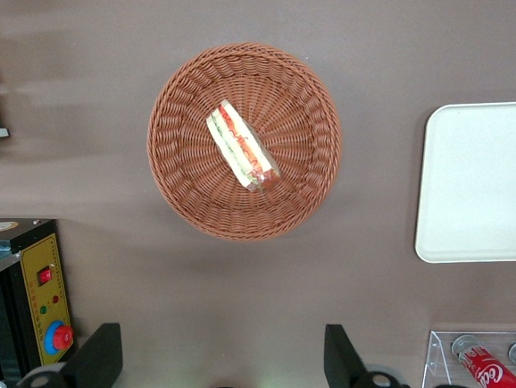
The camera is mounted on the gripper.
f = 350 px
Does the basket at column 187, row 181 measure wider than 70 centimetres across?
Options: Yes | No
No
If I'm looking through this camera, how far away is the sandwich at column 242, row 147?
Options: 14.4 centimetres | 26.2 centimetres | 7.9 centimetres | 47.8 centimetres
47.8 centimetres
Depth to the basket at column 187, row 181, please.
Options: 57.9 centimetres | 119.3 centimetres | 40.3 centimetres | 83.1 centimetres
57.9 centimetres
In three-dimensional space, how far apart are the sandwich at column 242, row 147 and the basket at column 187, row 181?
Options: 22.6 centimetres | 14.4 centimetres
14.4 centimetres
